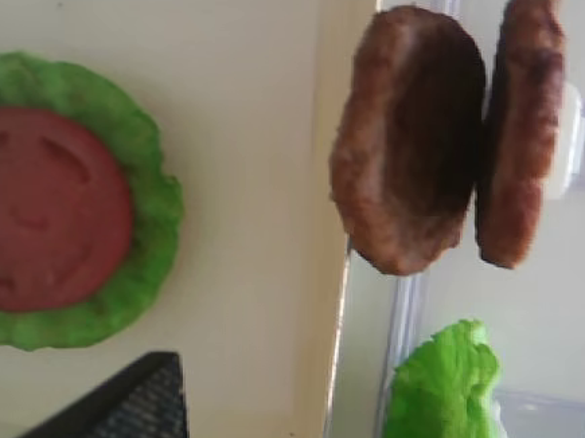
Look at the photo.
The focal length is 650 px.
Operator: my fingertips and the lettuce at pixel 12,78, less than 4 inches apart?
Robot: No
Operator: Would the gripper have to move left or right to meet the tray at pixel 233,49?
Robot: left
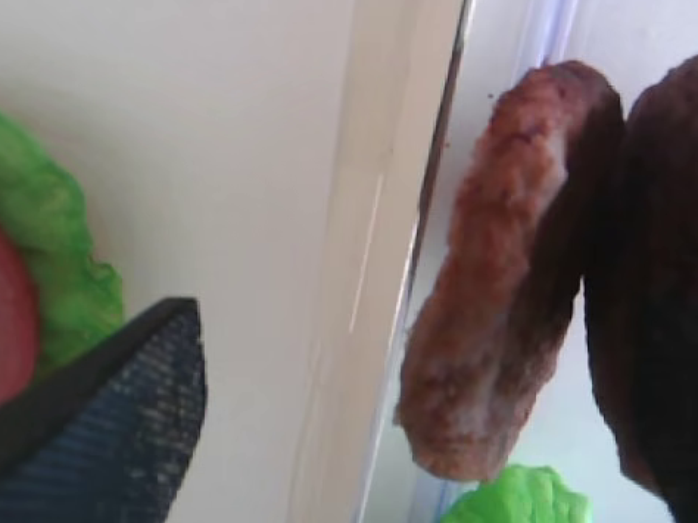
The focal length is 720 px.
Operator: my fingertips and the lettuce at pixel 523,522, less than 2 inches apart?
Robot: No
